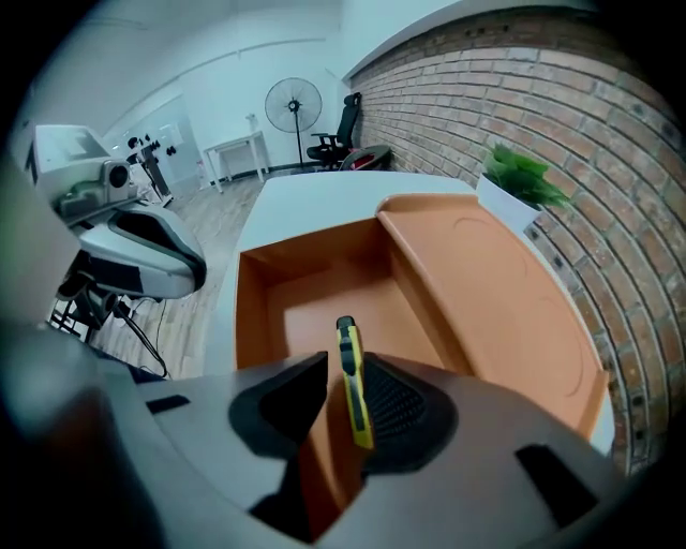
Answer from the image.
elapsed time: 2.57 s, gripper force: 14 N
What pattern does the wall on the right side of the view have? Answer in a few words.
Rows of exposed brick

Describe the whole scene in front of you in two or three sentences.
My gripper is holding a yellow and black utility knife above an open orange-brown box on a white table. A potted green plant stands on the right beside a brick wall. Further back in the room there are a standing fan, a black office chair, a small white table and some robotic-looking equipment on the left.

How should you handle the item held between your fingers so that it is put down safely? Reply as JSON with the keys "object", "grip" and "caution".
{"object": "utility knife", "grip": "hold the handle firmly and lower it gently into the box", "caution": "keep the blade retracted and pointed away from people"}

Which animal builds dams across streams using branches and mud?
Beavers build dams across streams using branches and mud.

depth of the open box seen at (249, 311)
A rough figure will do.
11 cm

If I drew a straight line from the utility knife seen at (354, 386) to the open box seen at (249, 311), how long would it be? A rough figure will do.
10 cm

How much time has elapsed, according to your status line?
The elapsed time is 2.57 s.

